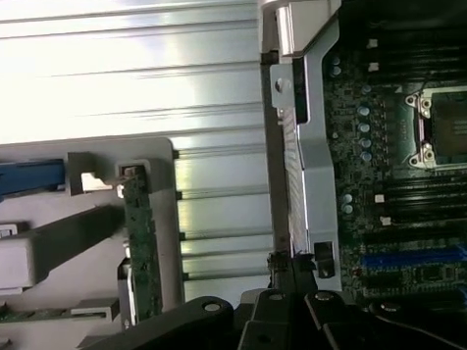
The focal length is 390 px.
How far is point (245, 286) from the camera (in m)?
0.375
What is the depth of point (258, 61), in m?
0.365
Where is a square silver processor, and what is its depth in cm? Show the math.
Position in the image: (461, 125)
Opposite edges: (456, 87), (461, 167)
Size in pixels = √((461 − 456)² + (167 − 87)²) = 80 px
Actual size ≈ 7.4 cm
Depth = focal length × actual size ÷ size in pixels = 390 × 7.4 ÷ 80 = 36.1 cm
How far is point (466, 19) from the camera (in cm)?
33.4
